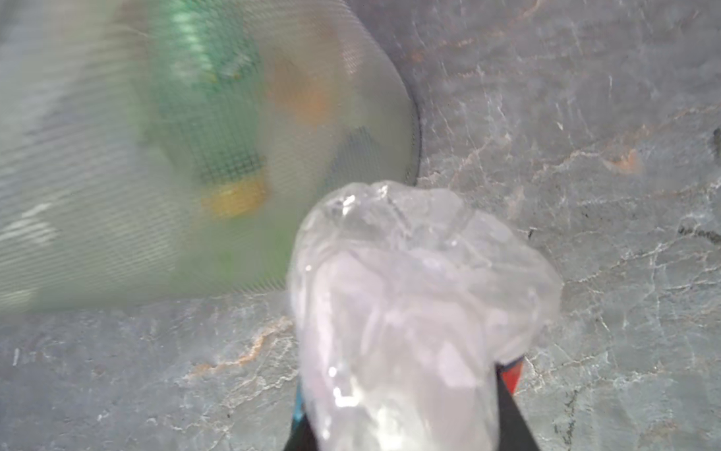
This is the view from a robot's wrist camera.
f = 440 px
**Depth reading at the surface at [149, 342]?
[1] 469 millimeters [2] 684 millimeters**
[1] 469 millimeters

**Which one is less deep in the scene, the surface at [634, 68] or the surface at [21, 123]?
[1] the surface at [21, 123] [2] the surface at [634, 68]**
[1] the surface at [21, 123]

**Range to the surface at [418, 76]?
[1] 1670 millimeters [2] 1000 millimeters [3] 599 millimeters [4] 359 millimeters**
[4] 359 millimeters

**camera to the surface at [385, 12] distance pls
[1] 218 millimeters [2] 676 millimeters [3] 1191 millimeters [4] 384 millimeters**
[4] 384 millimeters

